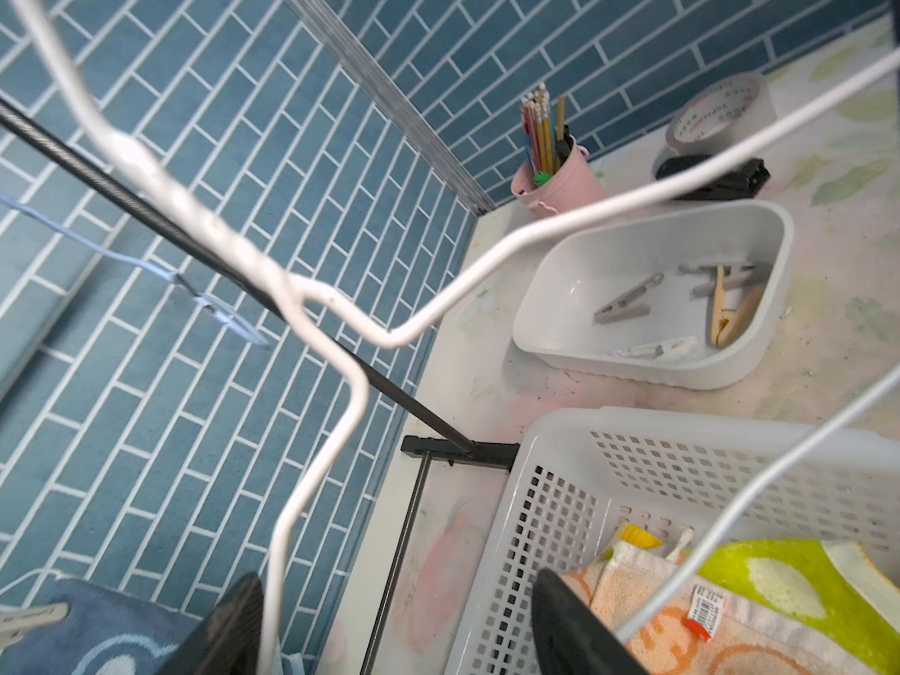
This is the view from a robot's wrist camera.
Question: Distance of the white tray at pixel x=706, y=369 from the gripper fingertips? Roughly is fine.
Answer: roughly 0.33 metres

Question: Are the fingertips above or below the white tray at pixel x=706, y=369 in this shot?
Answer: below

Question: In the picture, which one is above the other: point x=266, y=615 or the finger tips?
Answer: the finger tips

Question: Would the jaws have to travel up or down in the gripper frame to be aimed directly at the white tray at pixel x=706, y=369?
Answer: down

